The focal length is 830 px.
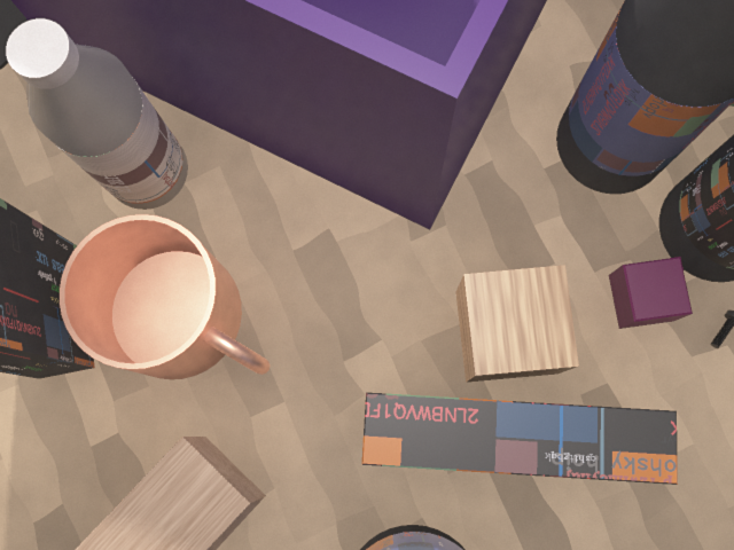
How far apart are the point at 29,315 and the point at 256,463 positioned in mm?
169

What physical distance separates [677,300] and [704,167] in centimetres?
8.2

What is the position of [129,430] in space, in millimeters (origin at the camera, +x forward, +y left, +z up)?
(534, 154, -100)

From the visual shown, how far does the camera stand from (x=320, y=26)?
0.35 metres

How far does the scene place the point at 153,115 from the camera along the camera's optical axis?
0.48 meters

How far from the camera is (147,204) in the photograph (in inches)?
21.75

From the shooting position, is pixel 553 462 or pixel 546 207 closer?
pixel 553 462

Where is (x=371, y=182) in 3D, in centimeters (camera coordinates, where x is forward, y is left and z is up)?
(51.7, -0.3, 5.8)

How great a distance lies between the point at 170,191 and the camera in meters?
0.55

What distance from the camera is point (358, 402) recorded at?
534mm

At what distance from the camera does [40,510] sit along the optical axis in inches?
20.71

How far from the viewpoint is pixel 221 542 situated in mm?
512

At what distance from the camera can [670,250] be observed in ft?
1.78

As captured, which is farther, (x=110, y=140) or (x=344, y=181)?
(x=344, y=181)

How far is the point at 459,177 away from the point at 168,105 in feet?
0.68

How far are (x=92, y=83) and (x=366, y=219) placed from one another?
0.674ft

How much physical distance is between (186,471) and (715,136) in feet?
1.34

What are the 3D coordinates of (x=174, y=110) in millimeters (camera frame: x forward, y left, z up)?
(576, 134, 115)

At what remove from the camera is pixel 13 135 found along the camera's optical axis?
57.5 cm

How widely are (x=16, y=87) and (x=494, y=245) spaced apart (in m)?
0.35

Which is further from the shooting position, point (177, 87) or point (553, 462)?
point (177, 87)
